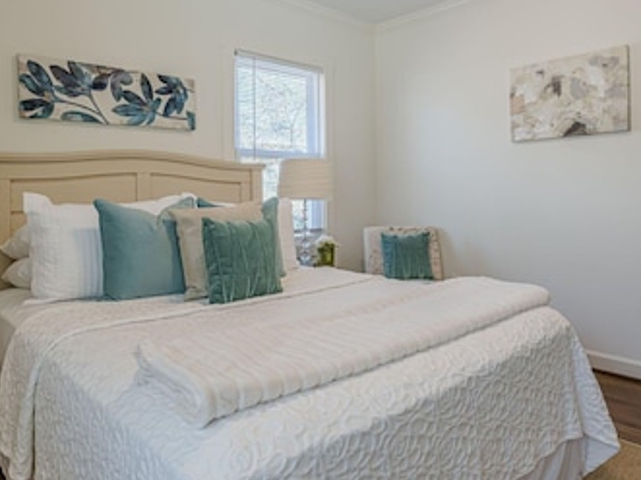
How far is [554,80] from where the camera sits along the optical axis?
312 cm

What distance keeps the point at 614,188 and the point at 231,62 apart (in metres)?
2.53

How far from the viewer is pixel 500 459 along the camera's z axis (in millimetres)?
1454

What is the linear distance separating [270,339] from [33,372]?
0.76 metres

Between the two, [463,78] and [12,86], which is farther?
[463,78]

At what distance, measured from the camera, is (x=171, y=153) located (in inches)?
116

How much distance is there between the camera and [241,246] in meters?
2.08

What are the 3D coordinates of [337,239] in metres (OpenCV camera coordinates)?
(0.14, -0.03, 4.06)

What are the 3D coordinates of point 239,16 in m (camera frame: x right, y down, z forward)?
(-0.55, -1.52, 3.28)

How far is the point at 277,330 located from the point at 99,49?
208 cm

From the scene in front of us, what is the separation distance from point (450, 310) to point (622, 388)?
1889 mm

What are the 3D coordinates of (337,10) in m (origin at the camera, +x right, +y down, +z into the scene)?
(0.14, -1.82, 3.81)

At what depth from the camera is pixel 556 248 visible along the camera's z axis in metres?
3.29

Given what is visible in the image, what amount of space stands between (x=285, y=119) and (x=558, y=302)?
7.42 ft

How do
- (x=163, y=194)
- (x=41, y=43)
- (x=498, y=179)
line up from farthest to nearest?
(x=498, y=179)
(x=163, y=194)
(x=41, y=43)

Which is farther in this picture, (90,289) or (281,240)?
(281,240)

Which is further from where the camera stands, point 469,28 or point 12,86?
point 469,28

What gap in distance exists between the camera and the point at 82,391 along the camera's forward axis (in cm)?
131

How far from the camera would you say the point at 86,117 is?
2.66 m

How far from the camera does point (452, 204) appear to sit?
3.80m

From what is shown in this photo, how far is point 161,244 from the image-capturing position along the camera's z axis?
214 cm

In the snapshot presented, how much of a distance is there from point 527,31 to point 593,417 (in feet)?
8.18

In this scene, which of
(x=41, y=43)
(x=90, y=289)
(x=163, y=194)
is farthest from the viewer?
(x=163, y=194)
